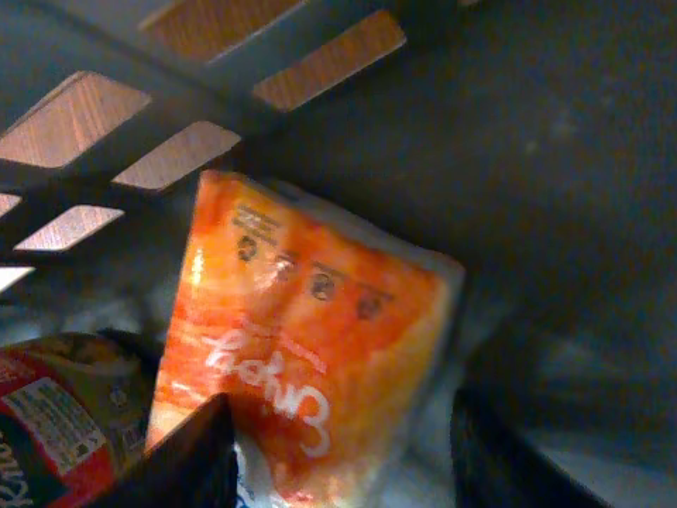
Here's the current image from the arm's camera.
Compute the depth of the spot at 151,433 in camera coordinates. 4.1 inches.
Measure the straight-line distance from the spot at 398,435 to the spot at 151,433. 2.2 inches.
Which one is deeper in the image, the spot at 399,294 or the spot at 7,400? The spot at 7,400.
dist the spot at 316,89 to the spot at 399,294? 1.6 inches.
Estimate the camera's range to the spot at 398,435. 3.3 inches.
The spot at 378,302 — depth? 3.0 inches.
